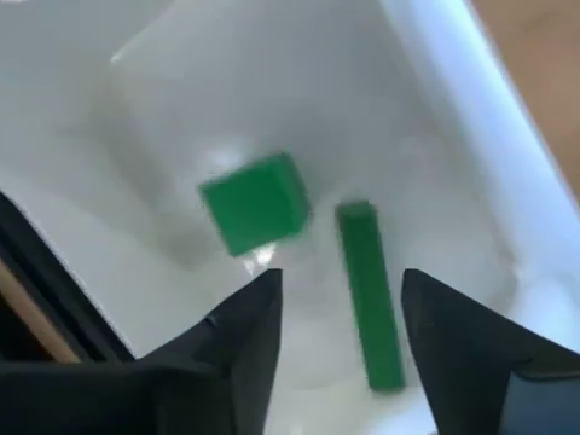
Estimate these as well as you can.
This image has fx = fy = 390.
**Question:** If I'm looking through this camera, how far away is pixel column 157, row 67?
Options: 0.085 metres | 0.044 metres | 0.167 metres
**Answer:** 0.167 metres

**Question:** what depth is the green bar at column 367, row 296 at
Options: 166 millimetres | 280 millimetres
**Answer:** 166 millimetres

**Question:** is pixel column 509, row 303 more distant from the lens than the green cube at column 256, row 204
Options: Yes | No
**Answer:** Yes

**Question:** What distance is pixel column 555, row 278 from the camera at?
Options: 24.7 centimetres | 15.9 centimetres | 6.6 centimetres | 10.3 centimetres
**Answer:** 15.9 centimetres

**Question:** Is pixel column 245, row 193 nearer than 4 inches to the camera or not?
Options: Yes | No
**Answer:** No

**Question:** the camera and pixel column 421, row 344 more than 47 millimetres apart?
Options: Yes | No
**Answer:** Yes

